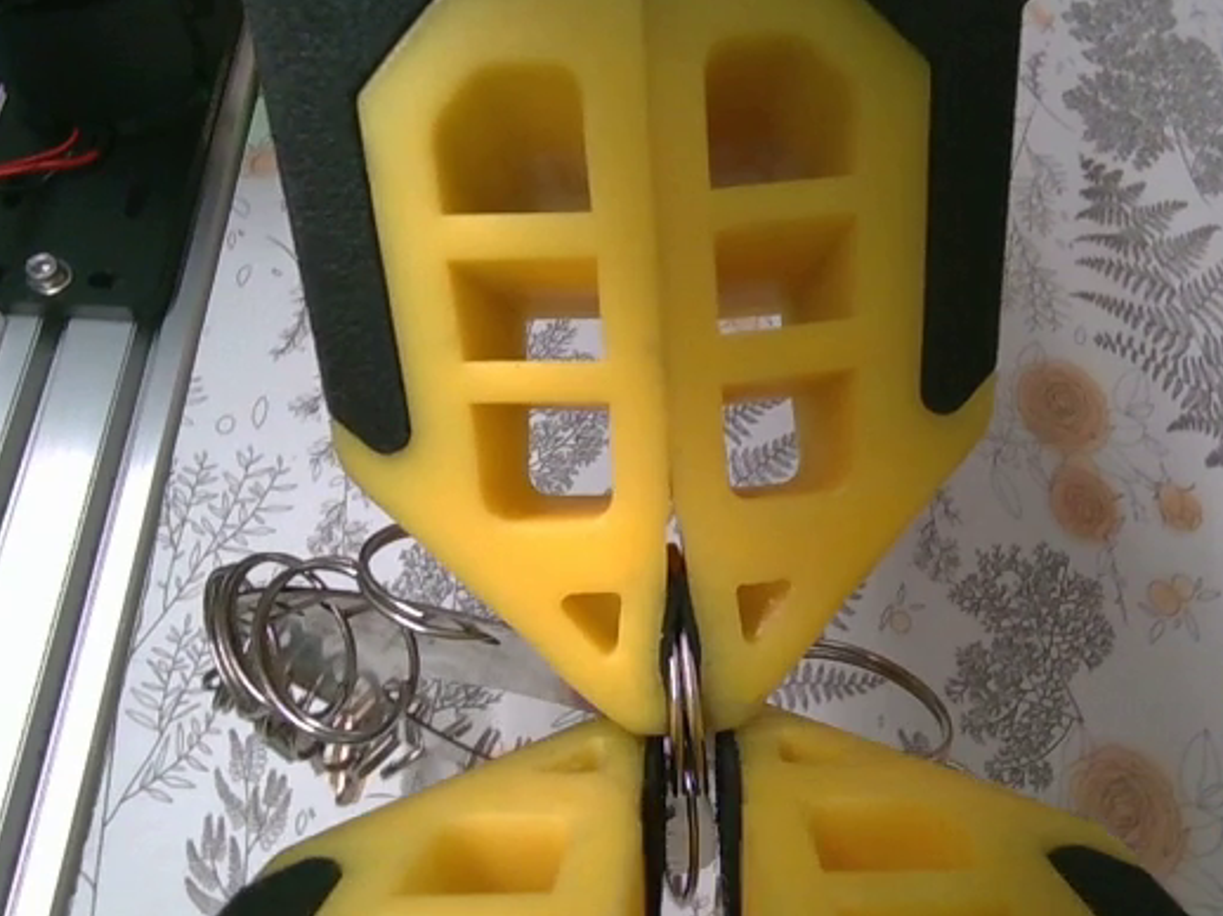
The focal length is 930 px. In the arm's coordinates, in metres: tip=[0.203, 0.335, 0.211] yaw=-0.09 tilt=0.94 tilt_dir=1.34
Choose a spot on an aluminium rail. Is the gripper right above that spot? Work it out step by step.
Aluminium rail: pixel (36, 428)
Where the gripper would land: (691, 751)
Offset right in the picture: about -0.174 m
Offset up in the picture: about 0.121 m
Picture right, in the arm's axes = (cos(yaw), sin(yaw)) = (cos(-0.09), sin(-0.09)) = (0.996, -0.090)
Picture up, in the arm's axes = (-sin(yaw), cos(yaw)) = (0.090, 0.996)
Move = offset right * picture right + offset up * picture up = -0.174 * (0.996, -0.090) + 0.121 * (0.090, 0.996) = (-0.162, 0.136) m
Goal = tip + move = (0.203, 0.335) + (-0.162, 0.136) = (0.041, 0.471) m
Length of the move = sqrt((-0.162)^2 + 0.136^2) = 0.212 m
Lined up (within 0.02 m)? 0.212 >= 0.02, so no
